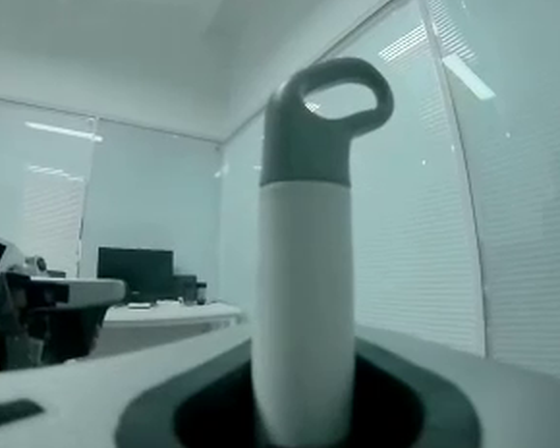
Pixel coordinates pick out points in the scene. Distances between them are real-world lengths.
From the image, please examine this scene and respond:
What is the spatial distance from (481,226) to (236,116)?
2.191m

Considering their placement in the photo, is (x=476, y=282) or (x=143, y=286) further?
(x=143, y=286)

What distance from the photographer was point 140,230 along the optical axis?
2.305 metres

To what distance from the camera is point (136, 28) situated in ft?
7.579

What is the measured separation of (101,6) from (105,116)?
1164 millimetres

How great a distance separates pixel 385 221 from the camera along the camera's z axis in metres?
1.145

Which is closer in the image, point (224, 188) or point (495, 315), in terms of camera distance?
point (495, 315)

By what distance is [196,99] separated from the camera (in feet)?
8.485

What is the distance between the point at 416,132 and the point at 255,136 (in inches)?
55.24

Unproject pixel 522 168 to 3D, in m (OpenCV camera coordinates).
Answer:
(0.719, -0.145, 0.681)

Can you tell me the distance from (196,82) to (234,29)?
68.1 cm

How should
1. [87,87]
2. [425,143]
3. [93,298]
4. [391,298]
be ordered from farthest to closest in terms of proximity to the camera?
[87,87], [391,298], [425,143], [93,298]

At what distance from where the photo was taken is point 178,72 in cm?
251.0

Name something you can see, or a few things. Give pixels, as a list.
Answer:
- white broom handle (304,308)

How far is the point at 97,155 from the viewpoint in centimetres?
216.3

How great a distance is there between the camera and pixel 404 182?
106.6 cm

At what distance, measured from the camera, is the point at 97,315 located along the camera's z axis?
289mm

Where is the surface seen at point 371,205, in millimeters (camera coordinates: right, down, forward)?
(393, -74, 1211)
